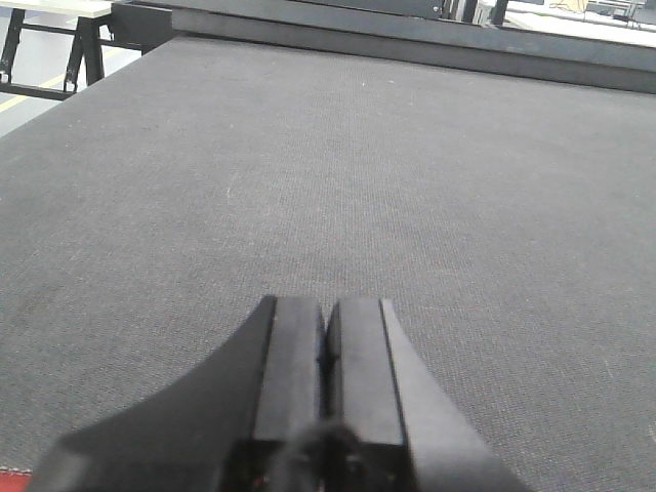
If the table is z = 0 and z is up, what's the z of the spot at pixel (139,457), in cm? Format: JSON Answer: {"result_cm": 13.8}
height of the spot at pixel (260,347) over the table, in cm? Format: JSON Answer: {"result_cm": 12.6}
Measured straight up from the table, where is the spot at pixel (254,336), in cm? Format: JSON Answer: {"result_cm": 12.5}
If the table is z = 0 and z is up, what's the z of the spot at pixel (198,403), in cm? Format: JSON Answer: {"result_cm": 12.9}
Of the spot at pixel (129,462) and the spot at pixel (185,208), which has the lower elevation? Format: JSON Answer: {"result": "spot at pixel (185,208)"}
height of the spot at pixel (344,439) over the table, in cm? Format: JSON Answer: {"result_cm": 13.0}
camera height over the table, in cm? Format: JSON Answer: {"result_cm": 19.3}
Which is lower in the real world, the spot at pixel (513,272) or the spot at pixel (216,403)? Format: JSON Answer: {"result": "spot at pixel (513,272)"}
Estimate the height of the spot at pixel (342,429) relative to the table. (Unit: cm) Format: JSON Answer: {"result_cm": 12.9}
